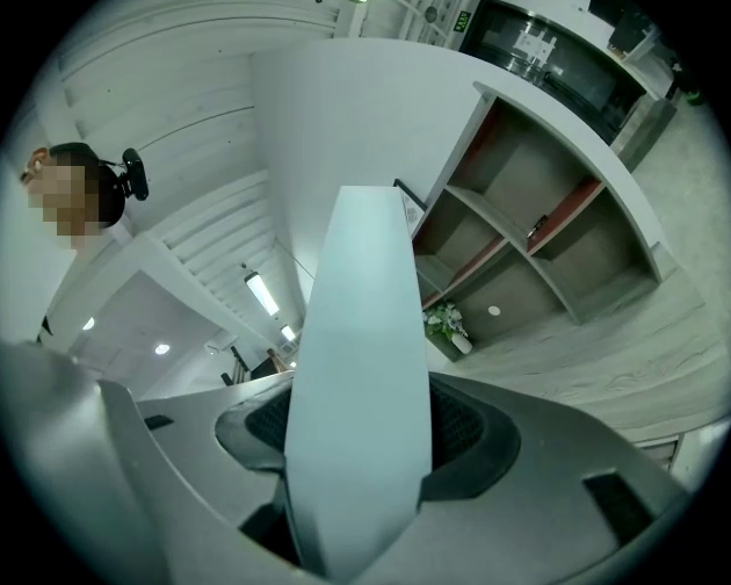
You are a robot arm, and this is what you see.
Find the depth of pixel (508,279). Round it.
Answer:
~53 cm
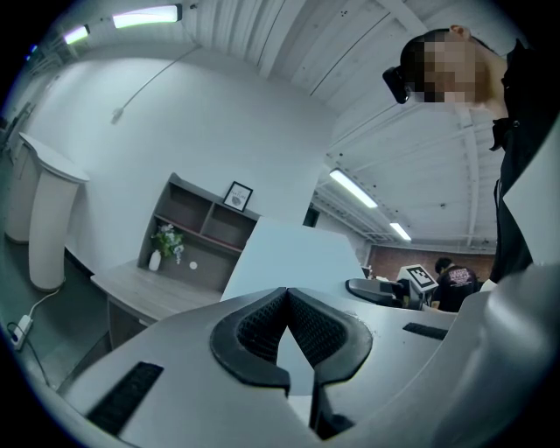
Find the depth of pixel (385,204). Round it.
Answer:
~274 cm
